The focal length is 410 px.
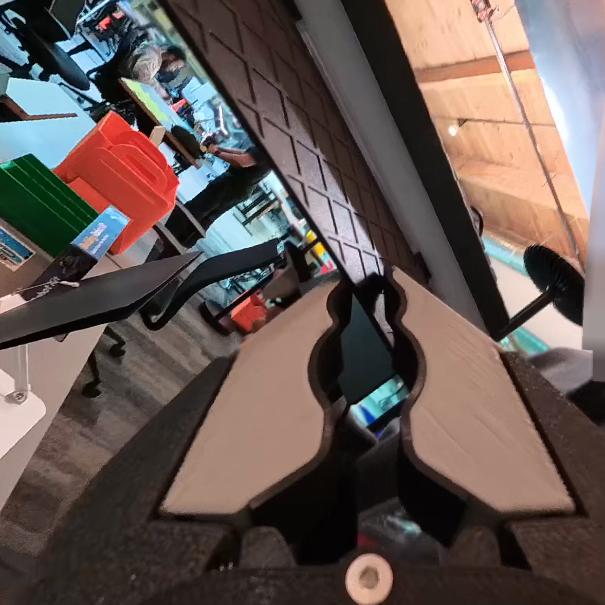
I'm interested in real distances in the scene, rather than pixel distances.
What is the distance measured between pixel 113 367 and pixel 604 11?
2.702 metres

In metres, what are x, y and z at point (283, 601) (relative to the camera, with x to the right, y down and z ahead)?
(-0.002, 0.036, 0.050)

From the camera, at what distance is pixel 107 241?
1021mm

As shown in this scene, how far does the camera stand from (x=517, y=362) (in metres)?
0.084

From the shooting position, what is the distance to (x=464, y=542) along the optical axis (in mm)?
55

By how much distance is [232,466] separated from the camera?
7.2 cm

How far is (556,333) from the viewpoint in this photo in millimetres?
3328

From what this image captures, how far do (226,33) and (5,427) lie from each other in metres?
0.858

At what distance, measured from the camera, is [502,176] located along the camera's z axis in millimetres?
4522

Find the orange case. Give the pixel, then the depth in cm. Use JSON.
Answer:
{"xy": [122, 176], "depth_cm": 138.6}

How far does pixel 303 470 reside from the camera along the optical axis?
69mm

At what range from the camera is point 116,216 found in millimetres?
1143

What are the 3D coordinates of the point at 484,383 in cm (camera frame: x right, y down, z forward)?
(3.9, 1.7, 8.1)
